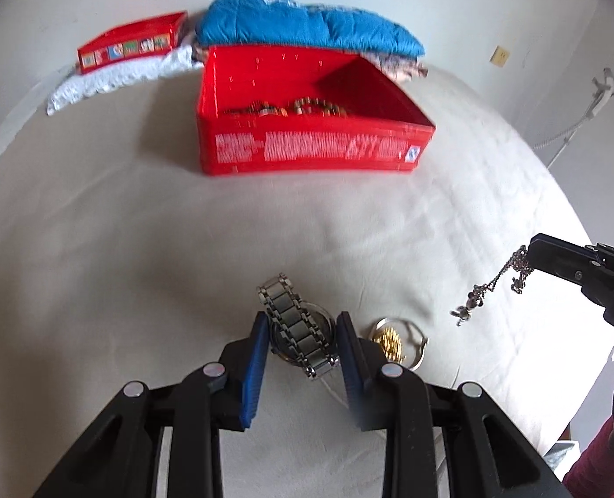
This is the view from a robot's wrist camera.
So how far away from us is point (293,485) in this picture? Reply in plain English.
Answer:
From the viewpoint of this photo, point (293,485) is 12.4 centimeters away.
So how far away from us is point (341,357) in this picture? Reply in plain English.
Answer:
From the viewpoint of this photo, point (341,357) is 10.0 centimeters away.
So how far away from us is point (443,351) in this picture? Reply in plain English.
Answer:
From the viewpoint of this photo, point (443,351) is 19.2 centimeters away.
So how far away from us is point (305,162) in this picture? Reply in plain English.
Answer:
From the viewpoint of this photo, point (305,162) is 26.1 centimeters away.
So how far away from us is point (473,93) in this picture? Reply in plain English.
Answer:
From the viewpoint of this photo, point (473,93) is 66.1 centimeters away.
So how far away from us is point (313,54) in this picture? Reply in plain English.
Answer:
From the viewpoint of this photo, point (313,54) is 35.0 centimeters away.
